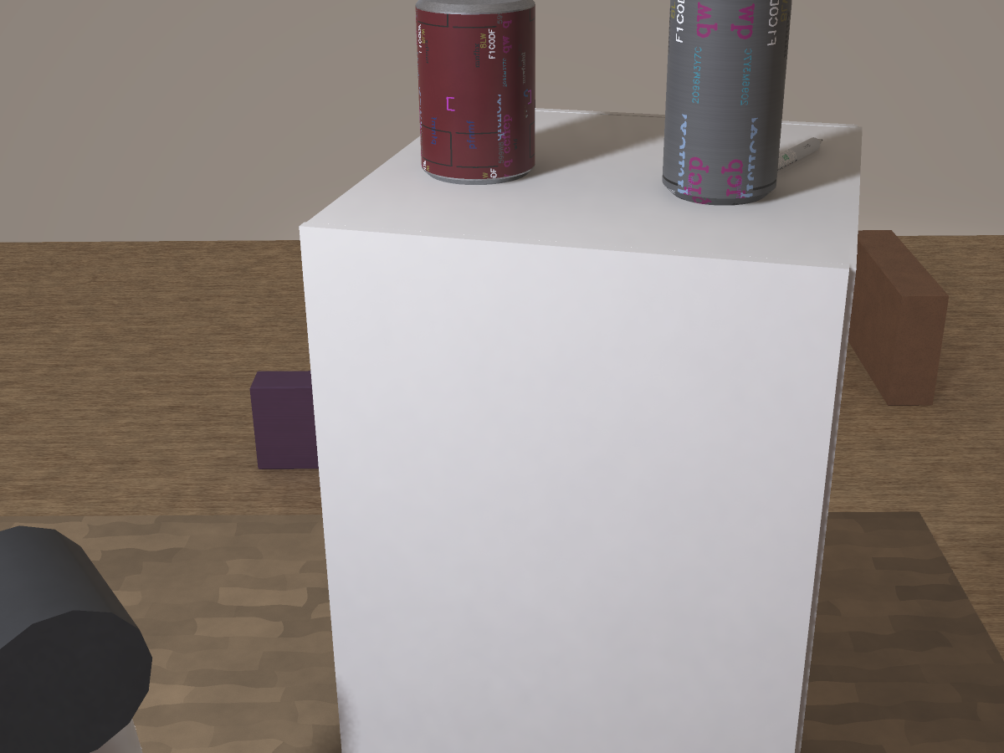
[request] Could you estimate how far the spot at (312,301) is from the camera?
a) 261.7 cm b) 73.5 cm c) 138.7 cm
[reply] b
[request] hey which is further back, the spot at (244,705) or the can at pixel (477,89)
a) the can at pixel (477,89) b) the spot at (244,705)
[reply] b
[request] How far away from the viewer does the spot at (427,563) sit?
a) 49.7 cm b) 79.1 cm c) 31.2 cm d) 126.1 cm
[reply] b
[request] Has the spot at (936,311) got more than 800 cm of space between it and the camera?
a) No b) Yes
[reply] a
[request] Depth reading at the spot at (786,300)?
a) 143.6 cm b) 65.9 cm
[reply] b
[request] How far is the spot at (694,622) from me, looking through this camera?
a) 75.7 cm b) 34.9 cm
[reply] a
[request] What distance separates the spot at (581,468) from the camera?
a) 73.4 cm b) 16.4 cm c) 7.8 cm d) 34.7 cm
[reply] a
